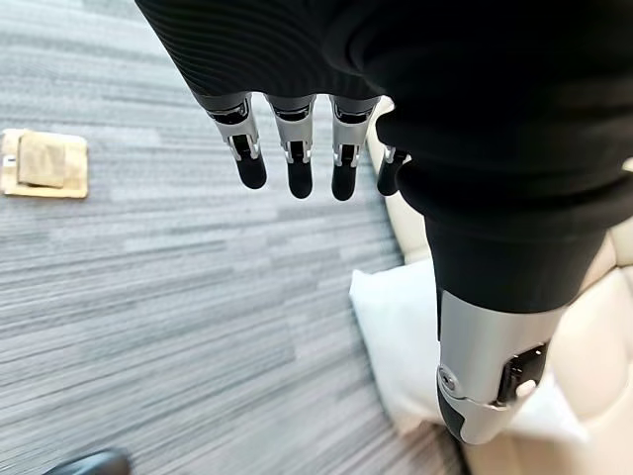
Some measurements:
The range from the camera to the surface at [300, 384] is 69 cm.
